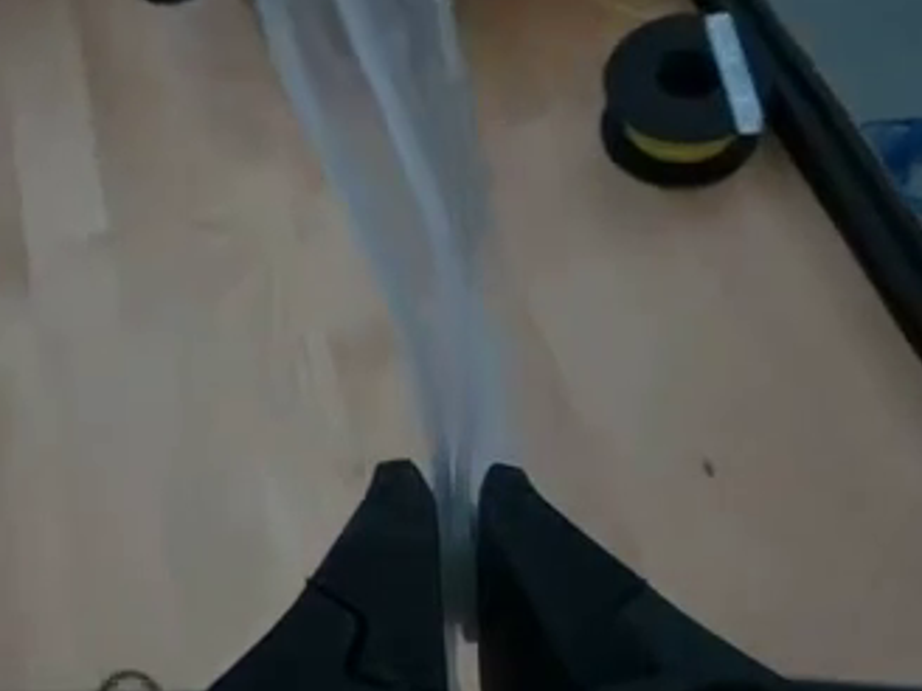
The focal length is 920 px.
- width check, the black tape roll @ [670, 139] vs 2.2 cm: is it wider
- yes
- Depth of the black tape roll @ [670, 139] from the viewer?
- 36.9 cm
